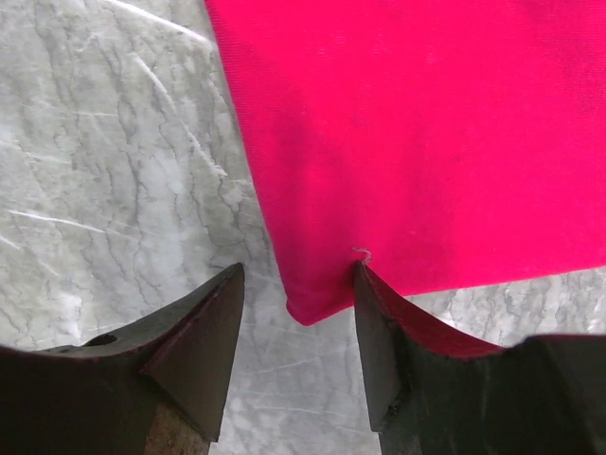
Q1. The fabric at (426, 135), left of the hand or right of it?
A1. Right.

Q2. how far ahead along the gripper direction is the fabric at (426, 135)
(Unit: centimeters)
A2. 2.4 cm.

